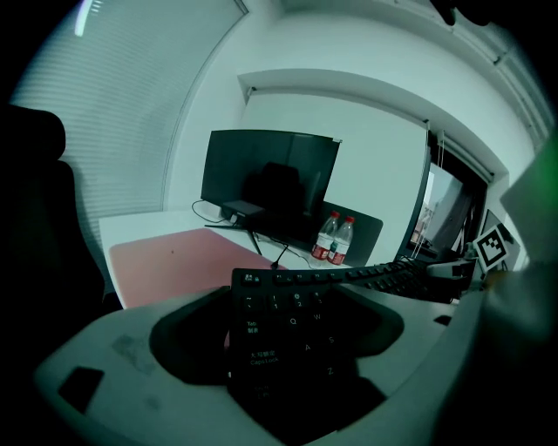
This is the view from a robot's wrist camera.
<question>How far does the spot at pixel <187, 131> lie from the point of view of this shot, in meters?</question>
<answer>0.544 m</answer>
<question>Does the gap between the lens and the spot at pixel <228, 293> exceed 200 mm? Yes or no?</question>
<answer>no</answer>
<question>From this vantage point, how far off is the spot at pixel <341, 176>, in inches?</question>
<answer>26.5 in</answer>
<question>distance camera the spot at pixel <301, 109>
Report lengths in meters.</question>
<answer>0.675 m</answer>
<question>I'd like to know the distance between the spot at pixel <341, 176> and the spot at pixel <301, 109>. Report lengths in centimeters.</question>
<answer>50.6 cm</answer>
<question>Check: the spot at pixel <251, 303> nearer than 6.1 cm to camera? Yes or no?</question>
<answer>no</answer>
